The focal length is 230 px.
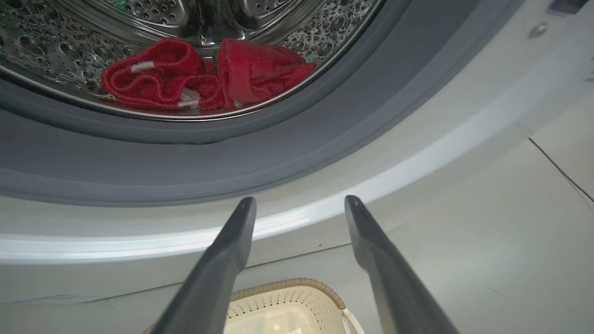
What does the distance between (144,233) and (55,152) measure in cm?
9.4

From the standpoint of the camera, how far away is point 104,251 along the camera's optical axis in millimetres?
176

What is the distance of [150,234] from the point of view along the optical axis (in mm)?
191

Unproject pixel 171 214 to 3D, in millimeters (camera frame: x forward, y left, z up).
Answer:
(179, 101, -30)

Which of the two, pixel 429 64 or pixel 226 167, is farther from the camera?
pixel 226 167

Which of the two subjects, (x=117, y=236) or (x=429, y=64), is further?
(x=117, y=236)

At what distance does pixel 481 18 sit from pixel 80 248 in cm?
28.6

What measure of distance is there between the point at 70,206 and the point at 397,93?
8.13 inches

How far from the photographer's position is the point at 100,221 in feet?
0.53

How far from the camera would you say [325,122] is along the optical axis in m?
0.15

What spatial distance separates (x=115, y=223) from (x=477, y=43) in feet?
0.83

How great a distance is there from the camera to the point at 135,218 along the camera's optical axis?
0.562 feet

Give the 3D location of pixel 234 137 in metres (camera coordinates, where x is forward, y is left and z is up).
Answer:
(0.162, 0.045, 0.028)

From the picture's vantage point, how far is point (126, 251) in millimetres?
183

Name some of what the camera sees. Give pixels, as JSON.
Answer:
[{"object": "washing machine", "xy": [441, 139]}, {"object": "steel drum", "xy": [46, 51]}]

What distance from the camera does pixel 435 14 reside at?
0.318 feet

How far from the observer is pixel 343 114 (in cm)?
14.5

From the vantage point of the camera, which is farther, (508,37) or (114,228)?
(114,228)
